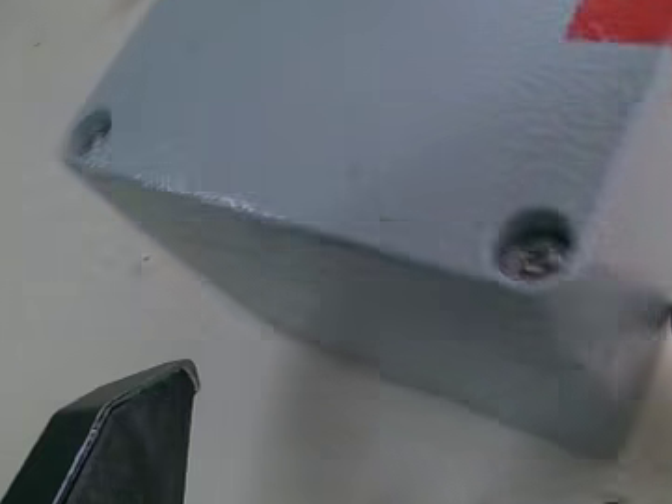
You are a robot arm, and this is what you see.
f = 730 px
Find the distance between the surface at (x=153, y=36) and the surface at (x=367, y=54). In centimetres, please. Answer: About 3.2 cm
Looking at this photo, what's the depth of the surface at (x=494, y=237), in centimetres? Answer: About 6.8 cm
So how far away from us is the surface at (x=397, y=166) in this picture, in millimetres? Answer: About 77 mm
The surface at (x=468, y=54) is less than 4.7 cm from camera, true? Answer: Nope
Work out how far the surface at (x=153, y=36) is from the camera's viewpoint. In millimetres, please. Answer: About 101 mm
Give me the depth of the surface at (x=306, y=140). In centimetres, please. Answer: About 8.4 cm
